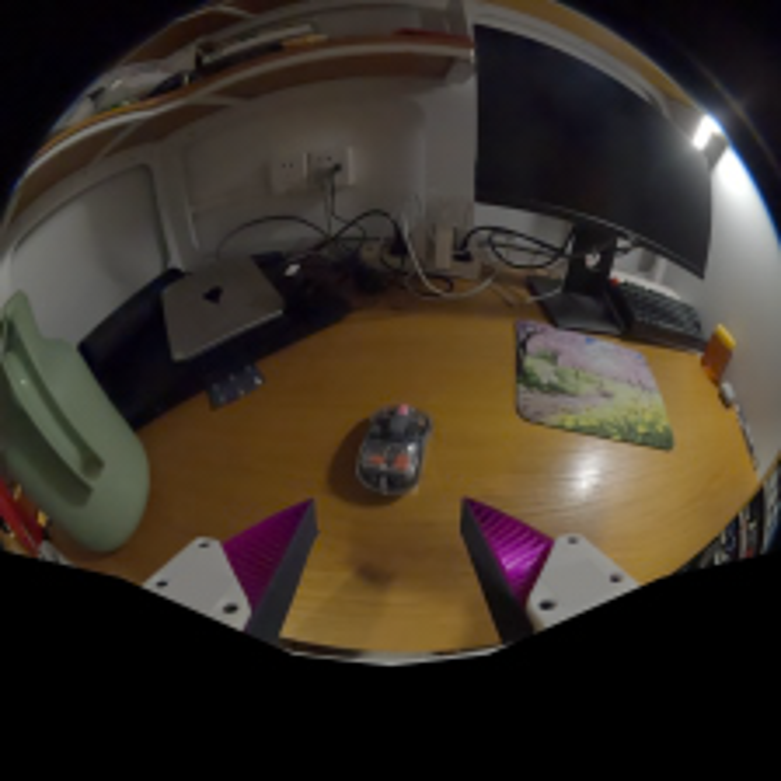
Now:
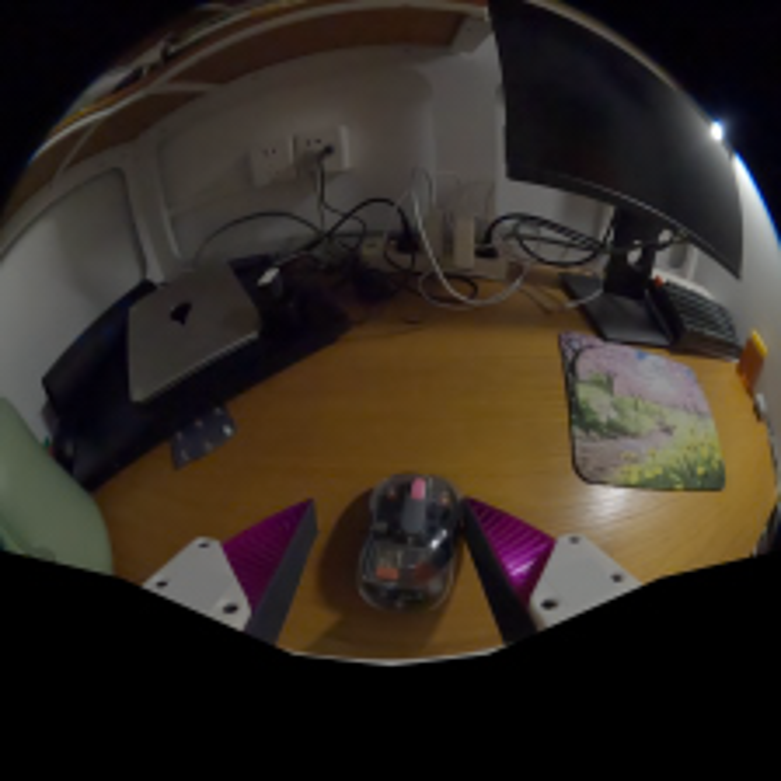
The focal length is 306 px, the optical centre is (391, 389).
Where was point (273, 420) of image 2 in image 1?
[294, 374]
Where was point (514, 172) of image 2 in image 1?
[481, 197]
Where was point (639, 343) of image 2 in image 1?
[590, 331]
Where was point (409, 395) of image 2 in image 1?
[395, 359]
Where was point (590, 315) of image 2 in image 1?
[547, 308]
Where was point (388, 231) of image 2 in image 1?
[384, 238]
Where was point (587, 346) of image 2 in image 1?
[539, 331]
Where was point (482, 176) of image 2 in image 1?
[464, 193]
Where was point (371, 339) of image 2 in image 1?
[367, 321]
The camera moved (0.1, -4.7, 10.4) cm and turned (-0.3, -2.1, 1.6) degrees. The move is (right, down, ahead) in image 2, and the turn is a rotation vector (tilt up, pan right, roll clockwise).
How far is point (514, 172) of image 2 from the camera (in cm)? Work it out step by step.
Same point in image 1: (481, 197)
Lens distortion: too large to triangulate
Depth ≈ 22.2 cm
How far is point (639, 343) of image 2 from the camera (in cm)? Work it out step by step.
Same point in image 1: (590, 331)
Lens distortion: too large to triangulate
Depth ≈ 32.3 cm
